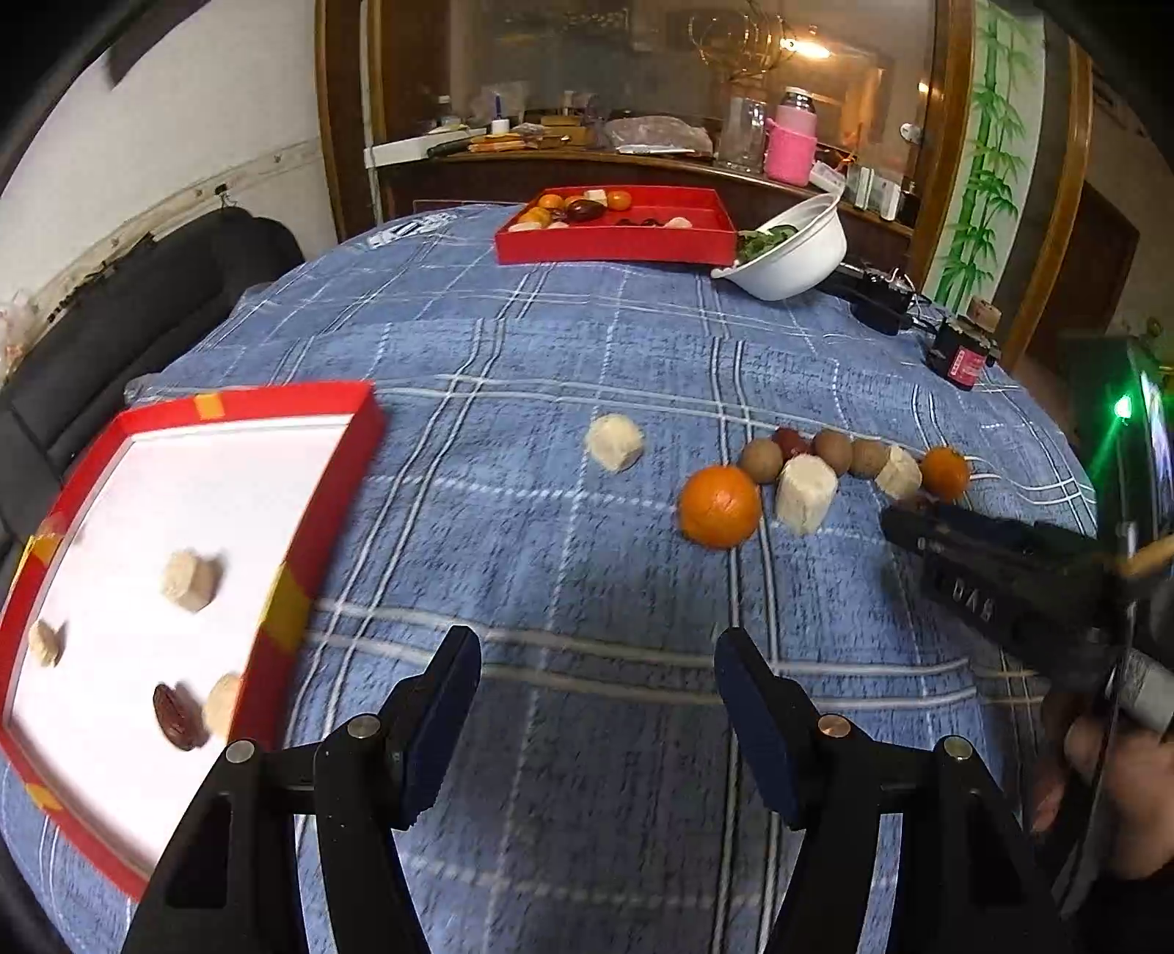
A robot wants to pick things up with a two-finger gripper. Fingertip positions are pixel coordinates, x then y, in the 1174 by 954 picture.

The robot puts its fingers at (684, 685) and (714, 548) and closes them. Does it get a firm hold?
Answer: No

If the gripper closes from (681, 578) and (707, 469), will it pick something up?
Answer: Yes

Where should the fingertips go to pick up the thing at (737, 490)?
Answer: [[658, 520], [770, 534]]

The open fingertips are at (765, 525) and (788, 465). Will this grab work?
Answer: No

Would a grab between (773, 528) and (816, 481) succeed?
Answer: Yes

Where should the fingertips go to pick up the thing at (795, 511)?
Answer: [[754, 476], [842, 530]]

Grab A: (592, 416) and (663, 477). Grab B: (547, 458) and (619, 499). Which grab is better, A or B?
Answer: A

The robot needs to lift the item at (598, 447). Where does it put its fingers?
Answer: [[585, 468], [646, 434]]

